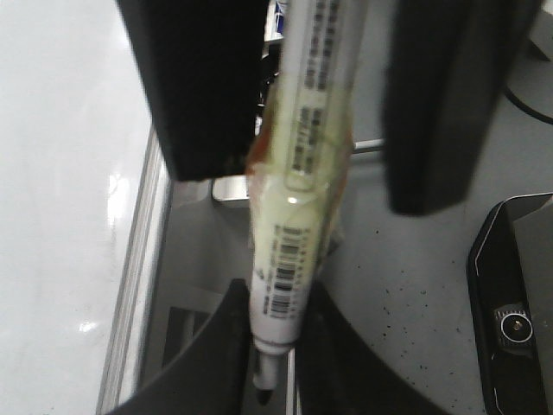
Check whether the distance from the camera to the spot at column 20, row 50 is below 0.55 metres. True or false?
true
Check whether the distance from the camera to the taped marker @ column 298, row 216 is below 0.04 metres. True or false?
false
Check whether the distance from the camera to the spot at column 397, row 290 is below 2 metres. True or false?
true
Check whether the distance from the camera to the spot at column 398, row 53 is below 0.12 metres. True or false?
true
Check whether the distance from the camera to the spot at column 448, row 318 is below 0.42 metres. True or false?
false
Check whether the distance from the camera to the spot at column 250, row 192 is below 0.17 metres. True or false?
true
